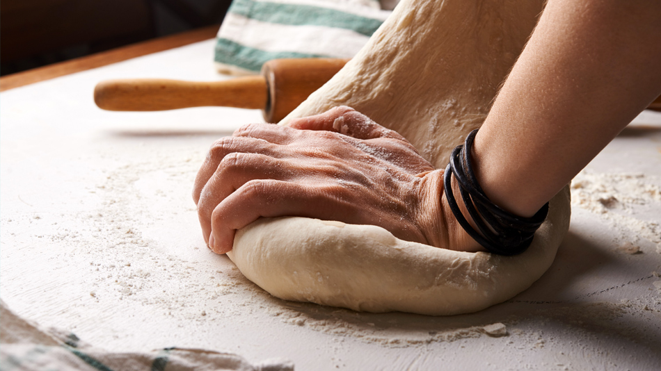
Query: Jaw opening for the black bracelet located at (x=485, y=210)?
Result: 7.7 centimeters
